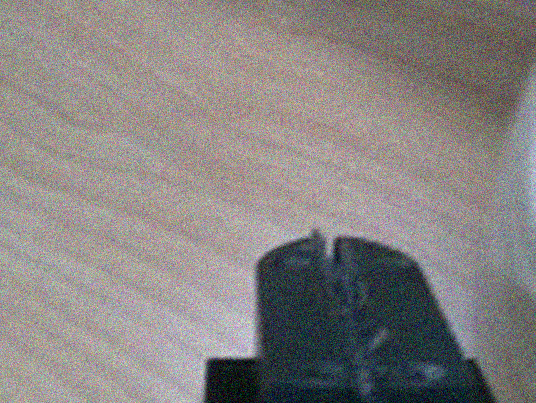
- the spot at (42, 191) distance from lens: 21.6 centimeters
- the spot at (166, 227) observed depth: 20.3 centimeters
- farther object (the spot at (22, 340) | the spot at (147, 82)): The spot at (147, 82)
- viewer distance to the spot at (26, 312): 19.8 centimeters
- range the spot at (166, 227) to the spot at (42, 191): 3.6 centimeters
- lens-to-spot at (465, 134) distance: 20.0 centimeters
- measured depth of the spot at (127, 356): 18.6 centimeters
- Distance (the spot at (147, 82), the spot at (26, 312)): 6.8 centimeters
